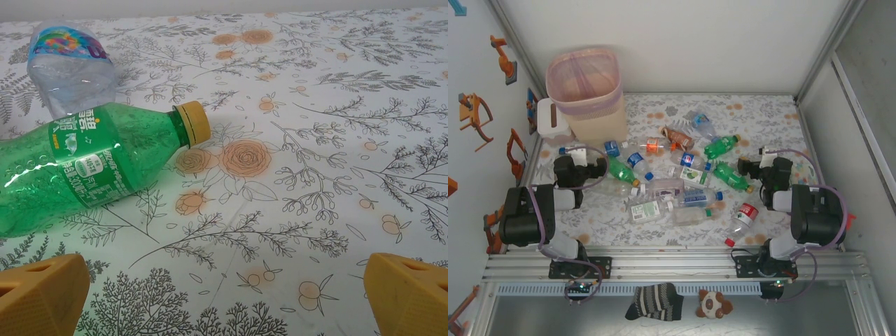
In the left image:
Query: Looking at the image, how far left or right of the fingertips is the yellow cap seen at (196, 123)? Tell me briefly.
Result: It's 2.0 cm to the left.
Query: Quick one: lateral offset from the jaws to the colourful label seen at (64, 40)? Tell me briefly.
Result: Should be 14.9 cm to the left.
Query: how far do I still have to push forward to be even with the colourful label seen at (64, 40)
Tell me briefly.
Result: About 21.0 cm, forward only.
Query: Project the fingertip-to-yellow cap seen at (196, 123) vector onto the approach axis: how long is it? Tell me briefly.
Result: 11.2 cm more.
